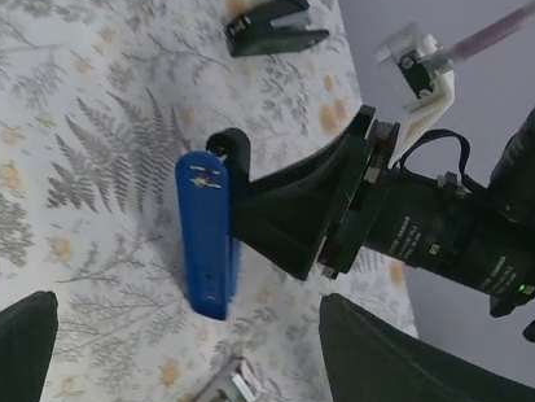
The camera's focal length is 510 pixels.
Query: Is the stapler @ (x=270, y=29) left or right of the robot hand?
Result: Right.
Query: How far should the end effector advance along its axis to be level with the stapler @ (x=270, y=29)?
Result: 41.6 cm or so.
